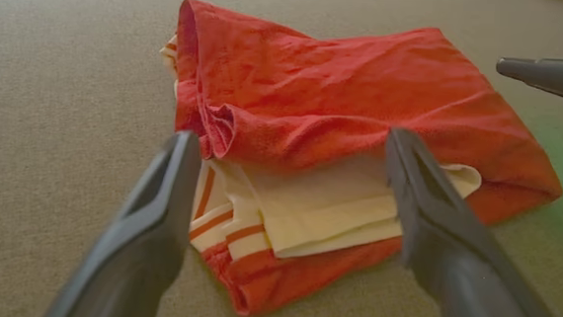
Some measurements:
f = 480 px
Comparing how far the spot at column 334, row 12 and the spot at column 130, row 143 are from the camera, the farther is the spot at column 334, row 12.
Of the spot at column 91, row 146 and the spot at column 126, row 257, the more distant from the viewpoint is the spot at column 91, row 146.
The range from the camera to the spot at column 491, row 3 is 55 centimetres.
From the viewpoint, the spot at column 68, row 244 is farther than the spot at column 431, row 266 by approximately 14 centimetres.
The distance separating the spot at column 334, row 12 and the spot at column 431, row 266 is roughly 39 centimetres.
